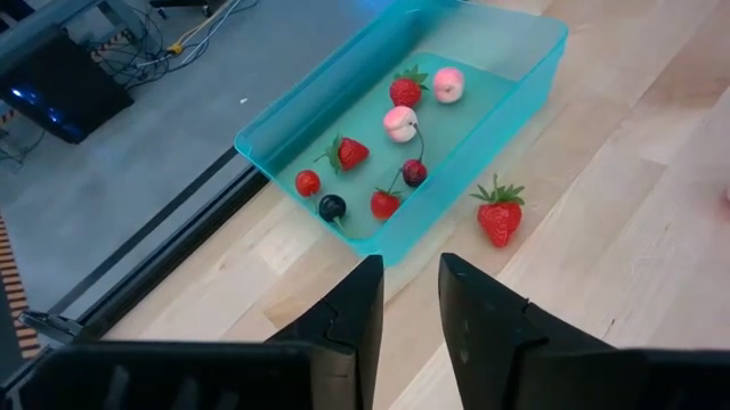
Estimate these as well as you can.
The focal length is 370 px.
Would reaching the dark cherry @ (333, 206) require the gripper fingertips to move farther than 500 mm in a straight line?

No.

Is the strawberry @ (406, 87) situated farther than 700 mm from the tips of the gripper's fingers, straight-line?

No.

